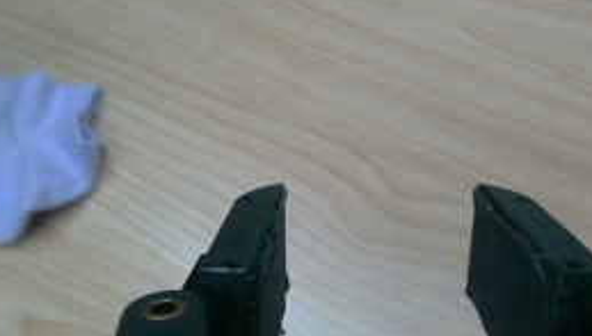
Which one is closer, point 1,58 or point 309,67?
point 309,67

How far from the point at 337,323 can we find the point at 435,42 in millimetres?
156

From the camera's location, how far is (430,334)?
0.545 ft

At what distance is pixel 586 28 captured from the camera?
0.794 feet

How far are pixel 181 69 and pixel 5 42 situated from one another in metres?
0.131

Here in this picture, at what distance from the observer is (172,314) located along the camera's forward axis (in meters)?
0.069

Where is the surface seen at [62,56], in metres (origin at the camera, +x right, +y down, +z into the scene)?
(-0.137, -0.066, 0.309)

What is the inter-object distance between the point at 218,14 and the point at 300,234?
0.165 metres

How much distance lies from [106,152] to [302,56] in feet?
0.363

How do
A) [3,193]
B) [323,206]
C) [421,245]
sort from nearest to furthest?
[421,245] → [323,206] → [3,193]

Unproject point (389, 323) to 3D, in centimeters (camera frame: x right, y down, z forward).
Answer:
(3.3, 5.5, 17.2)

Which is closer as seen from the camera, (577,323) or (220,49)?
(577,323)

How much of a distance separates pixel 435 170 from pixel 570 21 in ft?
0.390

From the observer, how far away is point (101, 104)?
27.5 centimetres

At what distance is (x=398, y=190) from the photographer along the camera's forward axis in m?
0.205

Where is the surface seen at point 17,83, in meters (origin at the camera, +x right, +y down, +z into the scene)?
(-0.154, -0.047, 0.291)

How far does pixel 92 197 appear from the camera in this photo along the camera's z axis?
0.773ft

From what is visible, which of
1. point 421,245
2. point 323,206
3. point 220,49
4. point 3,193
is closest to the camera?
point 421,245

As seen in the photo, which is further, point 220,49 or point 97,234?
point 220,49

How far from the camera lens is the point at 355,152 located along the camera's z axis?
0.728 ft

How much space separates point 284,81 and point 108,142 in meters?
0.093

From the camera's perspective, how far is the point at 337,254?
19.2 cm

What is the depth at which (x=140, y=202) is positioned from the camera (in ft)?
0.748
